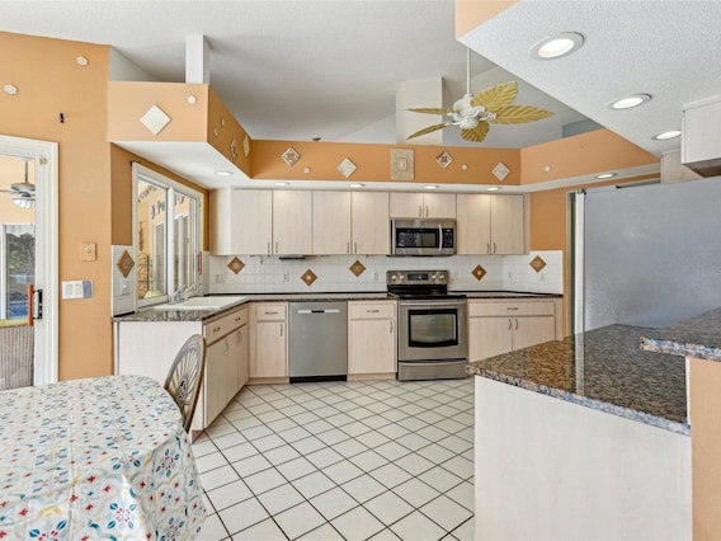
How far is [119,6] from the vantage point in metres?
2.15

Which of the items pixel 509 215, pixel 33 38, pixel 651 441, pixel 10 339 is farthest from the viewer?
pixel 509 215

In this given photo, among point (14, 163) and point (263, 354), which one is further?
point (263, 354)

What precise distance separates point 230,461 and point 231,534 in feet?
2.14

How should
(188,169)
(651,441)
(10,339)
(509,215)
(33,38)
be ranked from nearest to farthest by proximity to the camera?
(651,441) < (10,339) < (33,38) < (188,169) < (509,215)

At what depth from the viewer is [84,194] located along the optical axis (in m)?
2.43

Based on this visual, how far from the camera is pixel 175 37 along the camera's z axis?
8.29 feet

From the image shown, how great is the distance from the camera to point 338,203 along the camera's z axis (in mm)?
4090

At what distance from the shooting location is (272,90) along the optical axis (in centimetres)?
358

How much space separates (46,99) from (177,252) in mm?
1539

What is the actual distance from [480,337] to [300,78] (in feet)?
10.7

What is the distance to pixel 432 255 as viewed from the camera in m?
4.31

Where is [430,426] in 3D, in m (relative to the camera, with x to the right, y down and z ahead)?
(0.55, 1.22, 2.81)

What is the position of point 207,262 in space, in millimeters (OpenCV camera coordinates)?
(-1781, -98, 4127)

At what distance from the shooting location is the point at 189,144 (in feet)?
8.18

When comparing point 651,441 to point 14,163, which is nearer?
point 651,441

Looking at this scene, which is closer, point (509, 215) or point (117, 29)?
point (117, 29)

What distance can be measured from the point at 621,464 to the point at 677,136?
196 centimetres

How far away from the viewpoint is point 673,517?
37.5 inches

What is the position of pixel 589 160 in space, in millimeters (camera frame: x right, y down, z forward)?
(2204, -1059, 3470)

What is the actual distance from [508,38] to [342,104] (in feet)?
10.5

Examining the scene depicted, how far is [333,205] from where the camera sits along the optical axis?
4081 millimetres

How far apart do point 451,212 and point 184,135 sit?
295 cm
